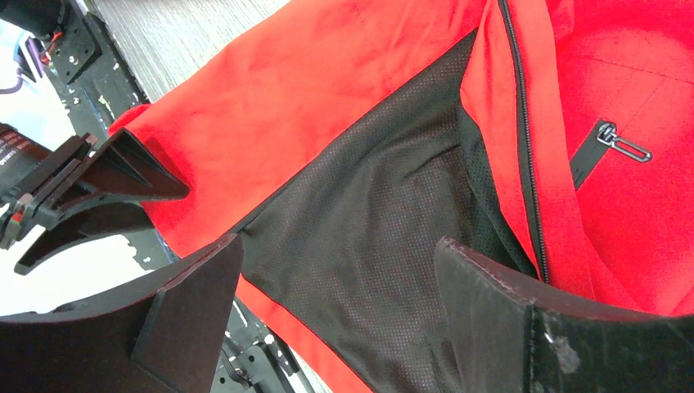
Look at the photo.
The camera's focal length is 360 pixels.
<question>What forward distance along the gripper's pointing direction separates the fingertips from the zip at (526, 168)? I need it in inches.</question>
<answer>Around 2.0 in to go.</answer>
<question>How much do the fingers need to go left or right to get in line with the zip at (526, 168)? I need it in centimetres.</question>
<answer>Probably 10.1 cm right.</answer>
